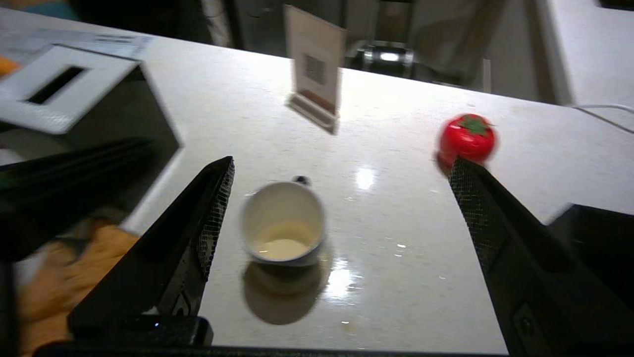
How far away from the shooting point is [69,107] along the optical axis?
335 mm

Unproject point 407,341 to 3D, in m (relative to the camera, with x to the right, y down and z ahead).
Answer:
(0.097, 0.171, 0.338)

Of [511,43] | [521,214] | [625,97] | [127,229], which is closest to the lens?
[521,214]

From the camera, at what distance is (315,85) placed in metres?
0.51

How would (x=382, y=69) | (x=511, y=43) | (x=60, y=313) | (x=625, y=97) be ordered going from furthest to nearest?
(x=382, y=69) → (x=511, y=43) → (x=625, y=97) → (x=60, y=313)

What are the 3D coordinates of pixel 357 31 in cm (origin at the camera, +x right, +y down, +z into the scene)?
(21.7, -81.5, 172.2)

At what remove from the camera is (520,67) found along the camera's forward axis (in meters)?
0.94

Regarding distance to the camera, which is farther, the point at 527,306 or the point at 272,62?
the point at 272,62

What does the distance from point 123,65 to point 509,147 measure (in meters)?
0.55

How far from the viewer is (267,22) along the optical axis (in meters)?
1.71

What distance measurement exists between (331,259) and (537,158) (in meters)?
0.35

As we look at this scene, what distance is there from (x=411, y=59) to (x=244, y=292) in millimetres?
1184

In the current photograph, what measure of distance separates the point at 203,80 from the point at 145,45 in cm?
19.9

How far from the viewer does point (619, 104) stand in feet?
1.76

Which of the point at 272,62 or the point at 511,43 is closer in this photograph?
the point at 272,62

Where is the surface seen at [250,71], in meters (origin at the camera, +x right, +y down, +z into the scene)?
(-0.130, -0.212, 0.611)

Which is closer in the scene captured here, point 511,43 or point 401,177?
point 401,177

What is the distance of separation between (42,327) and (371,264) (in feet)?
1.21

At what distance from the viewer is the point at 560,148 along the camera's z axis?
483mm

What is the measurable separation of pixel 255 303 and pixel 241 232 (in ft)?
0.35

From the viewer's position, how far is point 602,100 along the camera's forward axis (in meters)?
0.54

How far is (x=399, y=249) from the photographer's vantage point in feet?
1.31

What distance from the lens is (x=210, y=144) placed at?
0.51 metres
